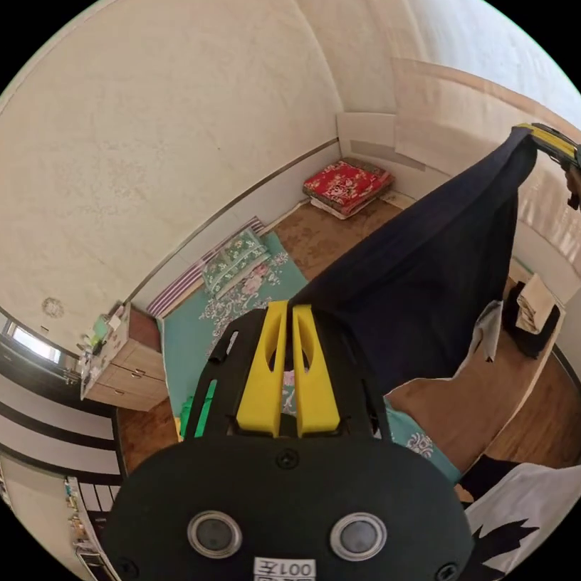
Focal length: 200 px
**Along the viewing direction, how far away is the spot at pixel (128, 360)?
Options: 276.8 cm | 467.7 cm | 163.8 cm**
163.8 cm

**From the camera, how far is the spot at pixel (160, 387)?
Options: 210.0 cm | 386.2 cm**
210.0 cm

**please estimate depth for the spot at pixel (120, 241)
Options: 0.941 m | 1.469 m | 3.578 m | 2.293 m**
1.469 m

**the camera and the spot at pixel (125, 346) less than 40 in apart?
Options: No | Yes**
No

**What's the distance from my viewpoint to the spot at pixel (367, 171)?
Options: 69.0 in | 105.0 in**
69.0 in

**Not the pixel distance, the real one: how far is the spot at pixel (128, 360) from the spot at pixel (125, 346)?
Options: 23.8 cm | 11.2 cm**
23.8 cm

